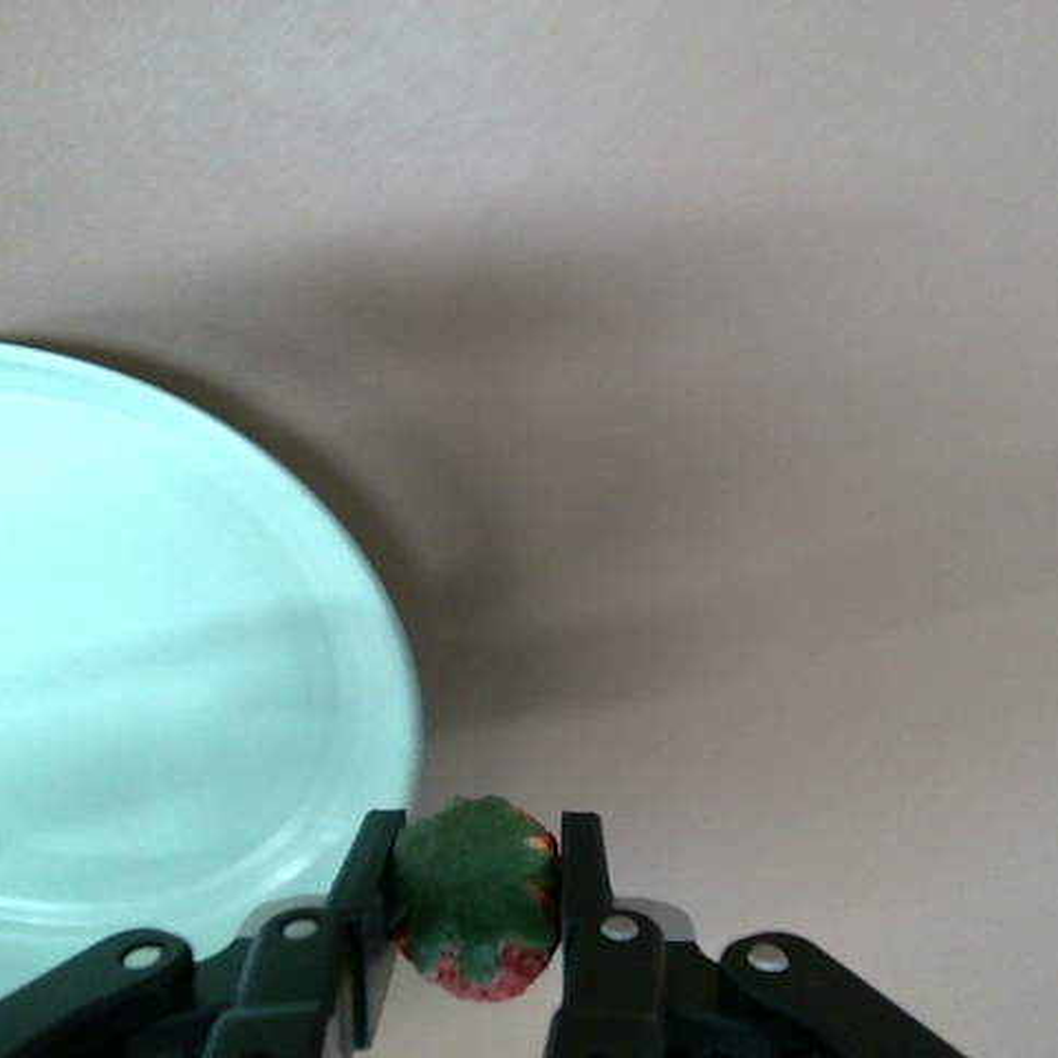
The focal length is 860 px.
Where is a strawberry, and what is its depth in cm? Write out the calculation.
Position in the image: (472, 898)
Opposite edges: (473, 799), (473, 999)
Span in the image = 999 − 799 = 200 px
Physical span ≈ 3.1 cm
Depth = focal length × physical span ÷ span in the image = 860 × 3.1 ÷ 200 = 13.3 cm
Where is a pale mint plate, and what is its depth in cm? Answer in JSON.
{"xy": [87, 662], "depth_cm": 23.0}
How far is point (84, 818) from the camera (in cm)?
24.7
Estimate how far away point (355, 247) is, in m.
0.204
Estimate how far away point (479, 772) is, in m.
0.264
